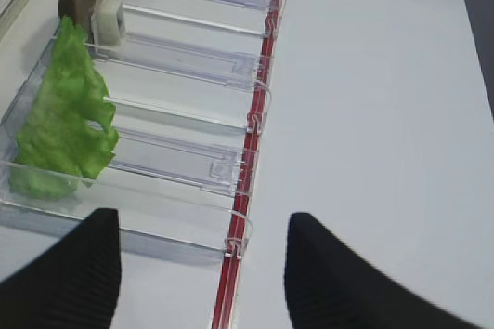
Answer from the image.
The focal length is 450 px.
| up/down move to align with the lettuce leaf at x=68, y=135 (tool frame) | Down by 3.2 cm |
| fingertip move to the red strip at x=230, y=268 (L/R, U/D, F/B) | Right by 1.5 cm; down by 11.7 cm; forward by 13.8 cm |
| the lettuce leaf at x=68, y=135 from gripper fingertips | 18.3 cm |
